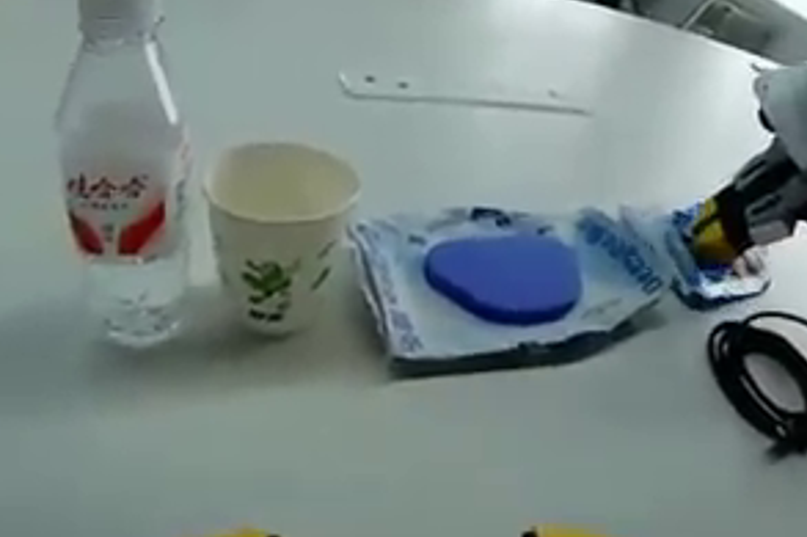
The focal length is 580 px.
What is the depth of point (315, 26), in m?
0.653
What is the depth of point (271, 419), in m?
0.256
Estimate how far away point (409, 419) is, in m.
0.273
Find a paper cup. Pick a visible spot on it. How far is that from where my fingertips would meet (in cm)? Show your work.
Where the fingertips would meet: pixel (391, 507), depth ≈ 12.4 cm
Paper cup: pixel (279, 196), depth ≈ 29.2 cm
Forward = object depth - fingertip depth = 29.2 - 12.4 = 16.8 cm
Right of the fingertips ≈ -6.0 cm
Down from the fingertips ≈ -9.4 cm
Distance = √(forward² + right² + down²) = √(16.8² + (-6.0)² + (-9.4)²) = 20.2 cm
